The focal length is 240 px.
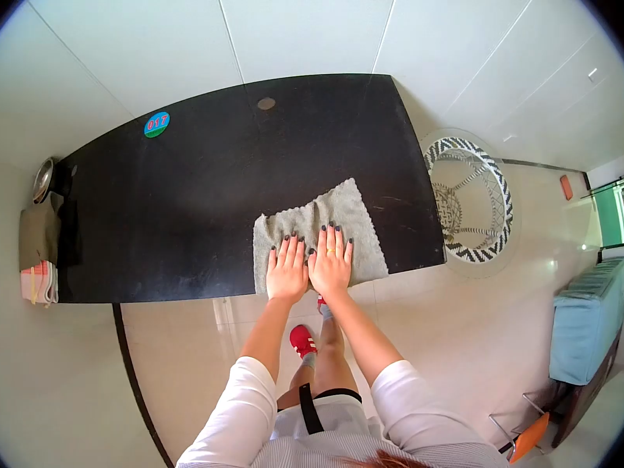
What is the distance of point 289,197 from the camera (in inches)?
21.50

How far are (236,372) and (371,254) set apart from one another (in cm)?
37.3

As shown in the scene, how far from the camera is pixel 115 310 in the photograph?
1.075 m

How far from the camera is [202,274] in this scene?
1.695ft

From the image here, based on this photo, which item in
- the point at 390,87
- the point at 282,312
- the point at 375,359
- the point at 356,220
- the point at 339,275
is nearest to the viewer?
the point at 375,359

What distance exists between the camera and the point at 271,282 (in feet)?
1.606

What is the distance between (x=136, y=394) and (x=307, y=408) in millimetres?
1442

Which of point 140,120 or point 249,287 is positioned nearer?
point 249,287

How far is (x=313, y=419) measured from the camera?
0.417 metres

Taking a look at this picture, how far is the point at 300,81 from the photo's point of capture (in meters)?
0.620

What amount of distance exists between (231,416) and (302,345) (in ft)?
3.215

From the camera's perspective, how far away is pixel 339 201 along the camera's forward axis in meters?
0.545

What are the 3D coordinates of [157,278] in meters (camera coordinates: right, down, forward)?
(-0.396, 0.112, 0.520)

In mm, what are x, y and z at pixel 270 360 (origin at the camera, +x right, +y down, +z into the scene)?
(-60, 185, 313)

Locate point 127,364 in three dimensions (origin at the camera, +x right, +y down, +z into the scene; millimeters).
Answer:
(-1207, 850, 1056)

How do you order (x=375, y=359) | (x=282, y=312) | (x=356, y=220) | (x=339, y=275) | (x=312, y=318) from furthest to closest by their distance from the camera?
(x=312, y=318) → (x=356, y=220) → (x=339, y=275) → (x=282, y=312) → (x=375, y=359)

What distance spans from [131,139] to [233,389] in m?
0.760

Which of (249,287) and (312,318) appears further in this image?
(312,318)

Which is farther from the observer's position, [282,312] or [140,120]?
[140,120]

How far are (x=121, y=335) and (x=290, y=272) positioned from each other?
4.671 ft

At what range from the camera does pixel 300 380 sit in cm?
83.6

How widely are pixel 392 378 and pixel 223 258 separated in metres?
0.424

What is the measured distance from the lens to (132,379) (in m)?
1.032
